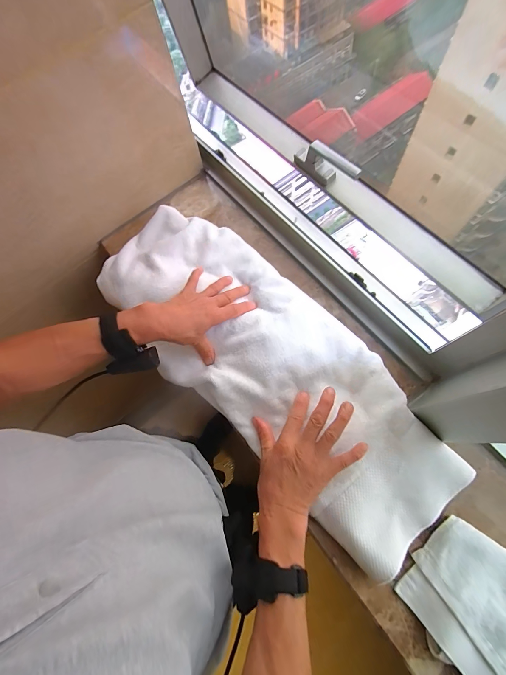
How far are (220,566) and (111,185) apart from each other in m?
0.640

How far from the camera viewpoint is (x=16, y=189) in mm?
464

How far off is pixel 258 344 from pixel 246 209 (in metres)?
0.318

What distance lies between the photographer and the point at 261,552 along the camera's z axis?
1.131ft

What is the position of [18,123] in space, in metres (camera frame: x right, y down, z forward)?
(-0.324, -0.296, 0.407)

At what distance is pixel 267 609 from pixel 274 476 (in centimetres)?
12.8

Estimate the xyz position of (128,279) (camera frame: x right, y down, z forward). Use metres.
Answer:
(-0.222, -0.102, 0.524)

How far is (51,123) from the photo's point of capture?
426 mm

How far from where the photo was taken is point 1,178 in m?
0.441

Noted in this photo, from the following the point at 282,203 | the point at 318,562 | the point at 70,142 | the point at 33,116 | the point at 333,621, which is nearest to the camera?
the point at 33,116

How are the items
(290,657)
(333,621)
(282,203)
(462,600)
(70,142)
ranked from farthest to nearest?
1. (333,621)
2. (282,203)
3. (70,142)
4. (462,600)
5. (290,657)

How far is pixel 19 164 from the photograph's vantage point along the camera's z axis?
1.448 ft

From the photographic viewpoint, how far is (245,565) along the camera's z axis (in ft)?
1.129

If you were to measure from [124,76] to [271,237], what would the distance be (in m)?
0.345

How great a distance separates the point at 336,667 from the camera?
958 millimetres

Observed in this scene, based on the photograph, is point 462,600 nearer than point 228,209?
Yes

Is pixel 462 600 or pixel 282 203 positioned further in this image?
pixel 282 203

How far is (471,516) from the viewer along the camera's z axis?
40.1 cm

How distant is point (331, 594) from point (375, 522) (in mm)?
1003

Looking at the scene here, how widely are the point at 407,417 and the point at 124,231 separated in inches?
24.95

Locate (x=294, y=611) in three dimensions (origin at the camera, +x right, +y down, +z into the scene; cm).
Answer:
(4.4, 28.8, 30.9)

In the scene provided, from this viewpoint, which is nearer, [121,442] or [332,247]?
[121,442]

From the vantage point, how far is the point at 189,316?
42.7 cm
